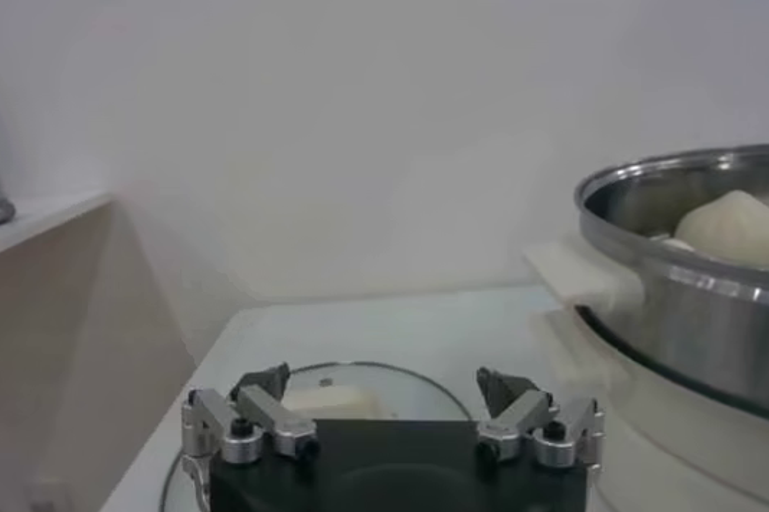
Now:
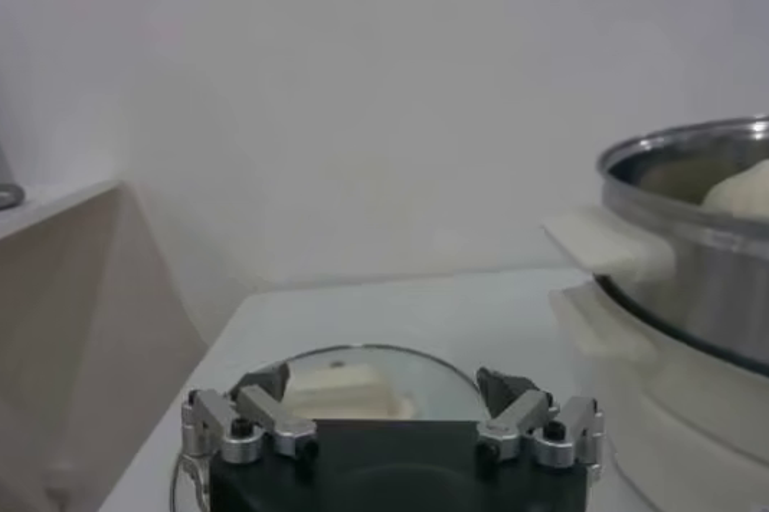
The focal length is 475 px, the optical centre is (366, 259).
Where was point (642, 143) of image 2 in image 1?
[618, 172]
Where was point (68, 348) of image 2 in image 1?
[56, 362]
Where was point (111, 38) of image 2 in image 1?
[105, 56]
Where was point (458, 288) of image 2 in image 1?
[445, 305]
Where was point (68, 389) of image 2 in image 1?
[55, 402]
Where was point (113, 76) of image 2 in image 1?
[106, 94]
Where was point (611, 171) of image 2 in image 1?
[587, 203]
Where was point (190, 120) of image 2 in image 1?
[182, 137]
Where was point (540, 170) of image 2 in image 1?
[525, 190]
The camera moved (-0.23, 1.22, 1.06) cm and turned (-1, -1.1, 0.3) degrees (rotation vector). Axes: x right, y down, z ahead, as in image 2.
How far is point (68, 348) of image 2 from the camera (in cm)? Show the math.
Same point in image 1: (56, 362)
Lens distortion: small
With the camera's turn undone = (56, 362) rotated by (1, 1.1, -0.3) degrees = (70, 354)
Disparity in y = 354 - 348 = 6 px, too small to triangulate
Depth ~ 81.8 cm
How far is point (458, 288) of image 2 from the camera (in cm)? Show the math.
Same point in image 1: (445, 305)
Lens distortion: small
With the camera's turn undone = (445, 305) rotated by (1, 1.1, -0.3) degrees = (454, 296)
Disparity in y = 296 - 288 = 8 px, too small to triangulate
Depth ~ 63.4 cm
